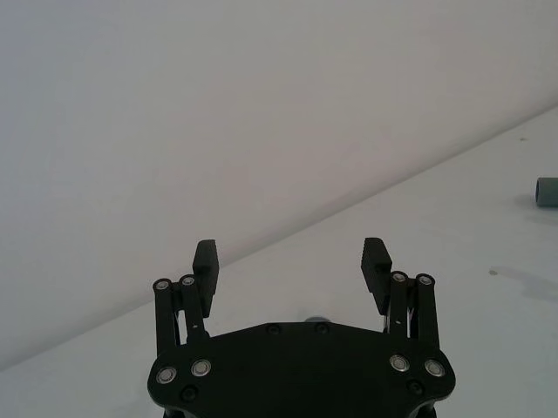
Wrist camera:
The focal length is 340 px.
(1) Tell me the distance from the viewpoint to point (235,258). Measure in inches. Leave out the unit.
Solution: 15.3
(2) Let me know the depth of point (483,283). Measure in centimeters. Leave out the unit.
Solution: 29.1
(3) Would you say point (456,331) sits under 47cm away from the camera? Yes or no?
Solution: Yes
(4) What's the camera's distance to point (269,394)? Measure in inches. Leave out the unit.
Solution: 3.6
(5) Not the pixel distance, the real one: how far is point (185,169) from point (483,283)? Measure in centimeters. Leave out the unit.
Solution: 28.6
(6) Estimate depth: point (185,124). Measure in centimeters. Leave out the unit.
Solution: 31.4
